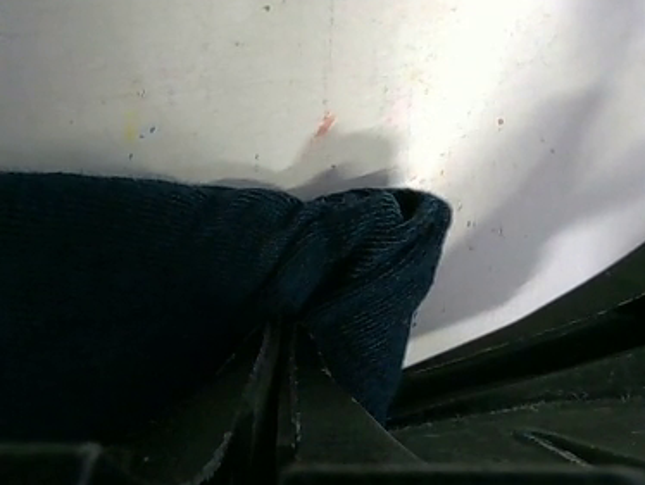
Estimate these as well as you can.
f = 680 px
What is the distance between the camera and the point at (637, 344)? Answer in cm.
It's roughly 16.9 cm from the lens.

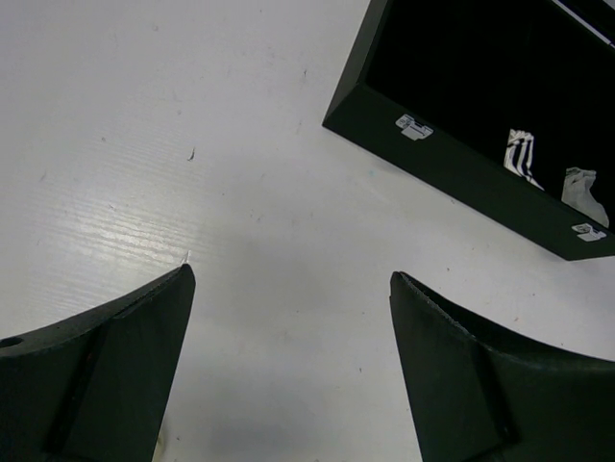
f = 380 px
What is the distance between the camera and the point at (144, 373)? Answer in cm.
It's roughly 10.6 cm from the lens.

